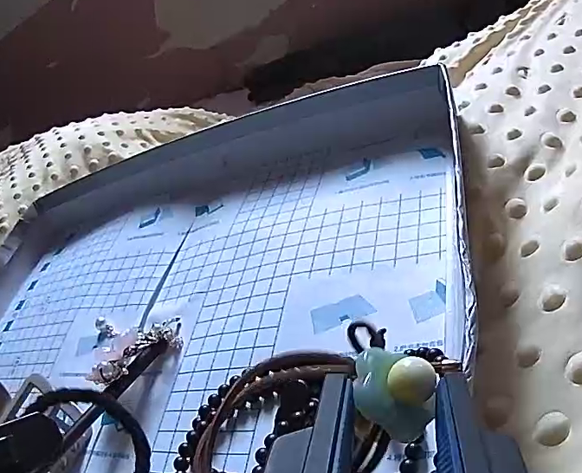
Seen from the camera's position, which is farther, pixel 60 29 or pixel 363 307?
pixel 60 29

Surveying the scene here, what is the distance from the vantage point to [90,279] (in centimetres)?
32.5

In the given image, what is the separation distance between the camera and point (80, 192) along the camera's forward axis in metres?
0.392

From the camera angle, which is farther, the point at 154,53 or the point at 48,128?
the point at 48,128

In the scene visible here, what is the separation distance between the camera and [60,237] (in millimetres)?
405

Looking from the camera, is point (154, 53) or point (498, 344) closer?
point (498, 344)

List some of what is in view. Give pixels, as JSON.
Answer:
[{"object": "black hair tie", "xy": [98, 456]}, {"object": "green-beaded cord bracelet", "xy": [397, 387]}]

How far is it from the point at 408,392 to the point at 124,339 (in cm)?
19.3

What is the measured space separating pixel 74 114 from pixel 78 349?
1.153m

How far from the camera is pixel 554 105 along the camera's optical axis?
0.247 m

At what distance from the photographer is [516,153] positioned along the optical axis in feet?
0.773

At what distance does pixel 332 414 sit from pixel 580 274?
0.377 feet

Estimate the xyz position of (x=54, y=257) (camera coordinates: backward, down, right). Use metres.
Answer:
(-0.388, 0.015, -0.186)

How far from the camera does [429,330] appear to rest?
0.604ft

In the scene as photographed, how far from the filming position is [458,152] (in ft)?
0.669

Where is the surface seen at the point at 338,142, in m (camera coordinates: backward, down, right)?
(-0.306, -0.055, 0.027)

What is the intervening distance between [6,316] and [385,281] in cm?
29.2

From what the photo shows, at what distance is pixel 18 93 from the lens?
1.281 metres
